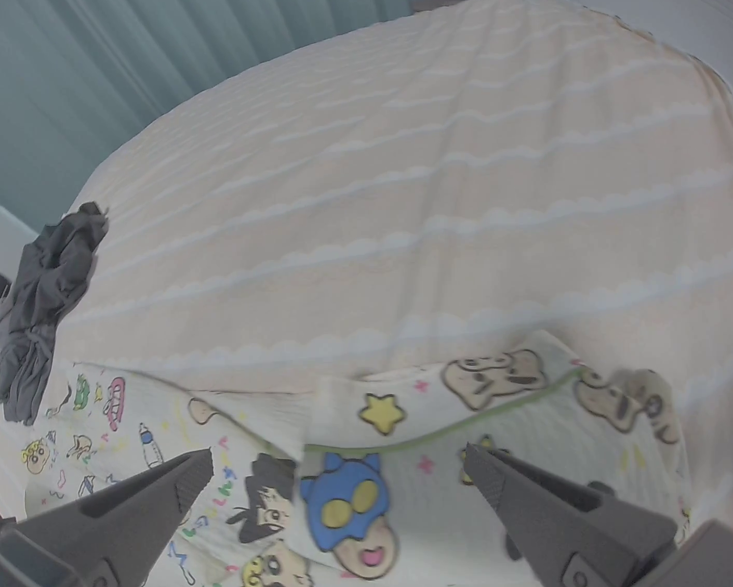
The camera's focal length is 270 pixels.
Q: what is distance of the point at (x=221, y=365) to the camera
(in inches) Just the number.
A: 7.2
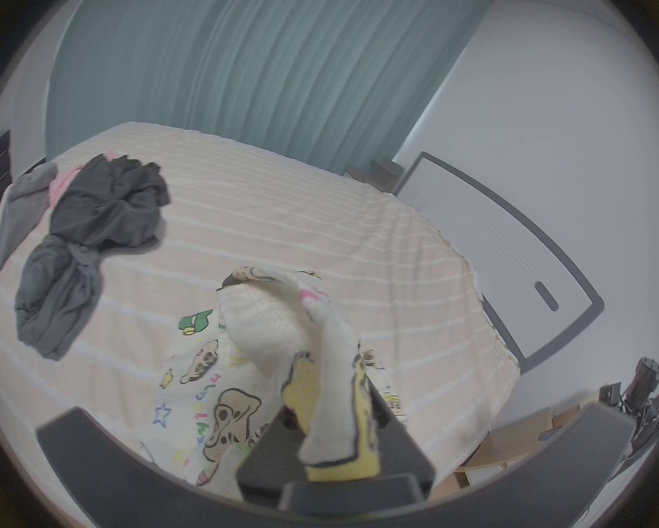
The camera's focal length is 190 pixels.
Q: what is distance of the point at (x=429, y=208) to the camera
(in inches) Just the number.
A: 44.5
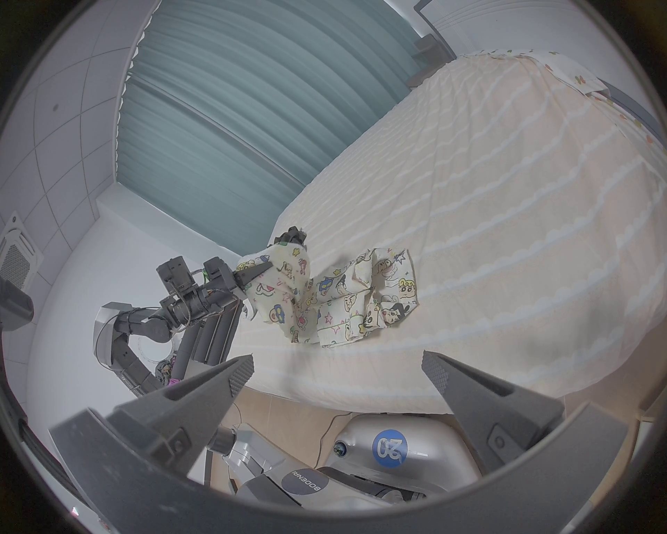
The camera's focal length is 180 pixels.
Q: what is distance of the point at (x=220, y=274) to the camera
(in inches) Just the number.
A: 13.2
